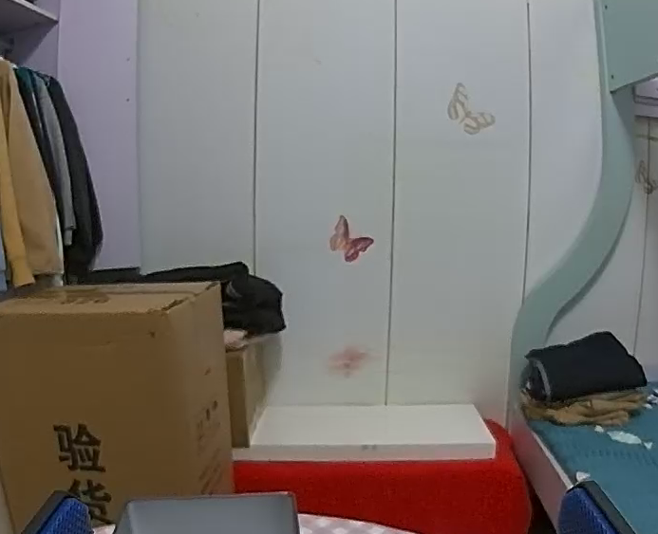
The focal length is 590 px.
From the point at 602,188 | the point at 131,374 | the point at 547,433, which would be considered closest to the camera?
the point at 131,374

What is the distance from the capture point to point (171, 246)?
5.656ft

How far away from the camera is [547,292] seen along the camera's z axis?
167.1cm

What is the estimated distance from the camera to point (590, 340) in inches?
60.99

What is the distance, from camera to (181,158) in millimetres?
1695

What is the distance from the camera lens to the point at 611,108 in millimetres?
1589

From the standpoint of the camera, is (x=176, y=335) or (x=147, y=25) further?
(x=147, y=25)

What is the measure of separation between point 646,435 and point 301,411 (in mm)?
987

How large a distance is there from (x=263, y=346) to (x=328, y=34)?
0.953 metres

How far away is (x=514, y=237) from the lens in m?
1.679

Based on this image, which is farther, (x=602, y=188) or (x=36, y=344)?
(x=602, y=188)

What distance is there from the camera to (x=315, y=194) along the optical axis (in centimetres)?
169.6

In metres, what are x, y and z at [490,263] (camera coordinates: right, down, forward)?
(0.475, -0.017, 1.692)

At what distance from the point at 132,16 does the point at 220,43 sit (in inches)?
11.20

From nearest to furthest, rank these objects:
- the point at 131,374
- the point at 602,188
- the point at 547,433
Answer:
the point at 131,374
the point at 547,433
the point at 602,188

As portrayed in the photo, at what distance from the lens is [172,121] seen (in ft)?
5.525

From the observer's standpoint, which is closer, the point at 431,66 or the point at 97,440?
the point at 97,440

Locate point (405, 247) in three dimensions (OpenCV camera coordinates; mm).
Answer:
(223, -60, 1701)

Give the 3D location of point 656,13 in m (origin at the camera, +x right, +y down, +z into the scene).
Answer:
(0.809, -0.658, 1.208)

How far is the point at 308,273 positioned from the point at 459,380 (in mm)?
561

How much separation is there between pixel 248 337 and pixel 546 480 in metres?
0.846

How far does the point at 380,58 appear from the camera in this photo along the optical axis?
5.387 feet

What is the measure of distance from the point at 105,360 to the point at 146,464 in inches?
8.49
